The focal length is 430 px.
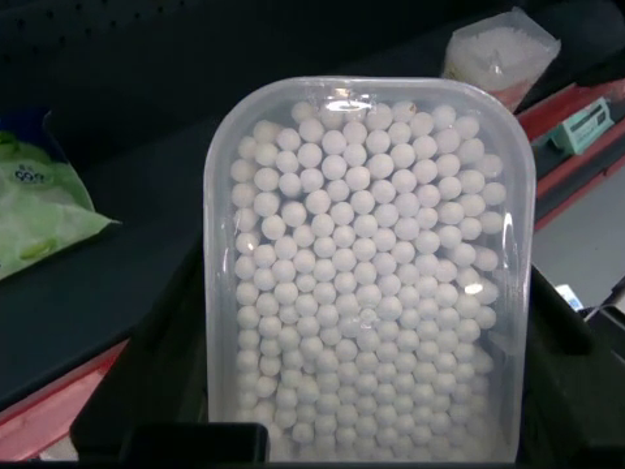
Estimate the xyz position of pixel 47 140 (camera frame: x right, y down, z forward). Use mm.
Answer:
(-190, -68, 307)

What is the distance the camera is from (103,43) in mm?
420

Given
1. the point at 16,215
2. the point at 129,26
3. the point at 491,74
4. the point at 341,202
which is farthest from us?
the point at 129,26

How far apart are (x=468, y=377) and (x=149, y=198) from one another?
1.005ft

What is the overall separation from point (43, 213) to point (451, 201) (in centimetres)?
27.8

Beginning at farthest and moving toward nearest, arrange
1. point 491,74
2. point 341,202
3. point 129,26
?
point 129,26 → point 491,74 → point 341,202

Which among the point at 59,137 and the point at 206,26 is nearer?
the point at 59,137

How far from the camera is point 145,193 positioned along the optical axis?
13.67 inches

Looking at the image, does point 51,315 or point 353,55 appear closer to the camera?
point 51,315

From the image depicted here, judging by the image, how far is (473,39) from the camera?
0.344 metres

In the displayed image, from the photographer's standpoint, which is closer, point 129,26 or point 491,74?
point 491,74

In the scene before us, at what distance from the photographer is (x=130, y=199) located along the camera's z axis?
1.125ft

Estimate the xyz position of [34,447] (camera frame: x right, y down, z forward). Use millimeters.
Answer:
(-184, 141, 280)

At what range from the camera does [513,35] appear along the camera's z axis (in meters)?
0.350

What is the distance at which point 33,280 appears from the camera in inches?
11.80

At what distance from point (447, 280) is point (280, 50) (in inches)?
16.00

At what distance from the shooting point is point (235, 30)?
1.474 ft

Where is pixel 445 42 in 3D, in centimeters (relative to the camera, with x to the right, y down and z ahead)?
(14.8, -21.3, 47.2)

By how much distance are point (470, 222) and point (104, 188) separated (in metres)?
0.325

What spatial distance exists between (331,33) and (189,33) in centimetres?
14.9

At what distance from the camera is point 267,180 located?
0.095 meters

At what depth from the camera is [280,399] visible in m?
0.098
